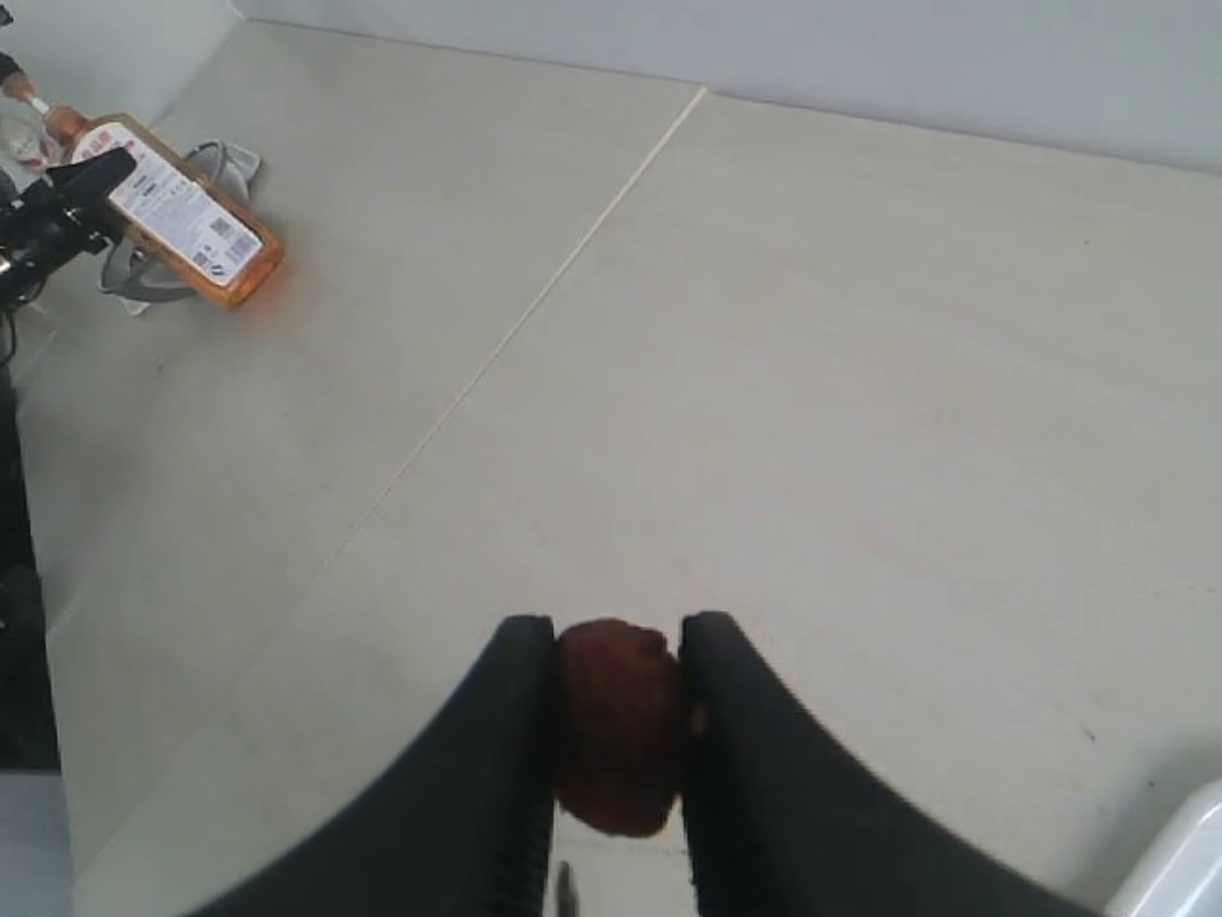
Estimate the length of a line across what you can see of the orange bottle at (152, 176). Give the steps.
True size ≈ 8.2 cm
Opposite edges: (122, 215), (172, 152)
Apparent size = √((172 − 122)² + (215 − 152)²) = 80 px
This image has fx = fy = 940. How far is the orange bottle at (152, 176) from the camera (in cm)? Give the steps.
Depth = focal length × true size ÷ apparent size = 940 × 8.2 ÷ 80 = 96.3 cm
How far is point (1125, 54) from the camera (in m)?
0.390
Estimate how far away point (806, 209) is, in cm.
54.7
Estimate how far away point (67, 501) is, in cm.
101.5
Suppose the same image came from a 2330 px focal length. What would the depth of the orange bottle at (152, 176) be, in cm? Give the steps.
Depth = focal length × true size ÷ apparent size = 2330 × 8.2 ÷ 80 = 238.8 cm
